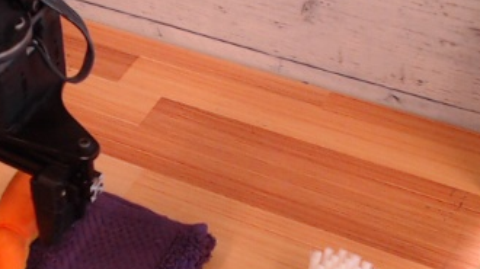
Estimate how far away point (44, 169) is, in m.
0.384
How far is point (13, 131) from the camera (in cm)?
37.4
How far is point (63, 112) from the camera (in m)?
0.381
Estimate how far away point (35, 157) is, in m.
0.389
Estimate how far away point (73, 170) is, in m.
0.379
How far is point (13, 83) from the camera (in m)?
0.362
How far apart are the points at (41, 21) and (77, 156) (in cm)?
5.7
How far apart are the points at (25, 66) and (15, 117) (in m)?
0.023
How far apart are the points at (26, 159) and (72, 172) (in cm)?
2.5
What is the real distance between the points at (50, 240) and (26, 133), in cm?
6.1
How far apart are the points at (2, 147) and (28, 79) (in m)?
0.039
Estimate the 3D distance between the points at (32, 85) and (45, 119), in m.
0.016
